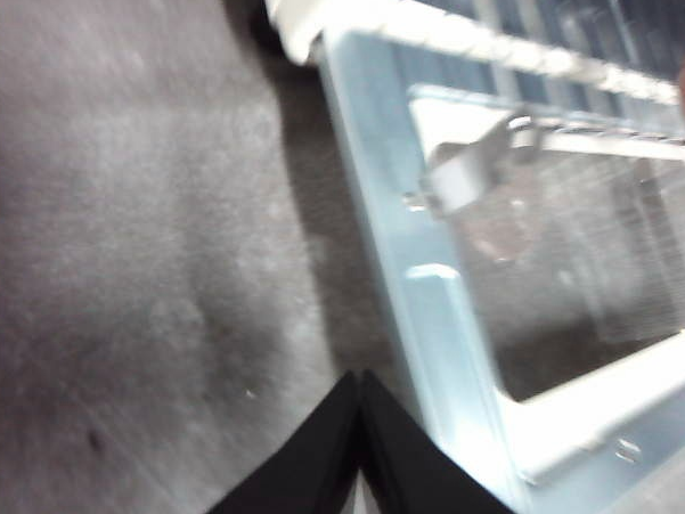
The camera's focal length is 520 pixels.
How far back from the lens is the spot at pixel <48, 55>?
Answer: about 15.3 centimetres
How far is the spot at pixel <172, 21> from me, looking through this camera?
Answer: about 18.0 centimetres
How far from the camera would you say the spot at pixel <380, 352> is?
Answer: about 18.6 centimetres
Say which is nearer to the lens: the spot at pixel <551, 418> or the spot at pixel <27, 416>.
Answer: the spot at pixel <27, 416>
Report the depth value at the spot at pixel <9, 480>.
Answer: about 11.7 centimetres
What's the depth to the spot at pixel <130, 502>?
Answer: about 12.9 centimetres
